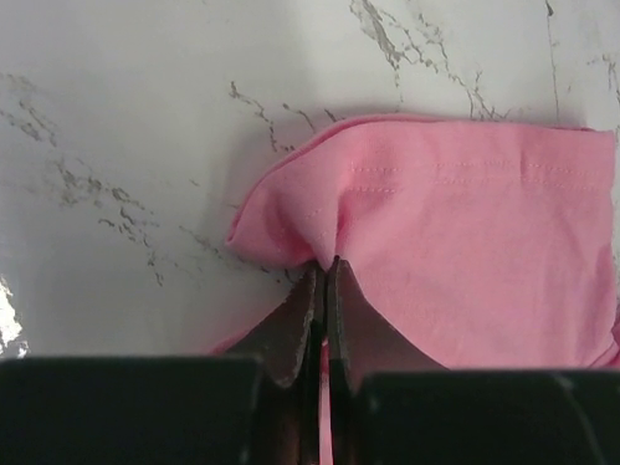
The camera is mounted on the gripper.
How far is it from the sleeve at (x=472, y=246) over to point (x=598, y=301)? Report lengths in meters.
0.077 meters

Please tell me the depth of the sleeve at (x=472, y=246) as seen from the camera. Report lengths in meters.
0.178 meters

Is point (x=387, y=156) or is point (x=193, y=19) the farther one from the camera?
point (x=387, y=156)

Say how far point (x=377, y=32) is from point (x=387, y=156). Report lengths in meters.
0.039 meters

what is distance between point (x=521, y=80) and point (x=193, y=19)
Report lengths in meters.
0.122 meters

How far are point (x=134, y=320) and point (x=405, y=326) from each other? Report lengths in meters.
0.089 meters

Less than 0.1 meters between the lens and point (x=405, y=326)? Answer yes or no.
no

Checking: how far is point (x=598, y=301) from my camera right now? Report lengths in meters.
0.209 meters

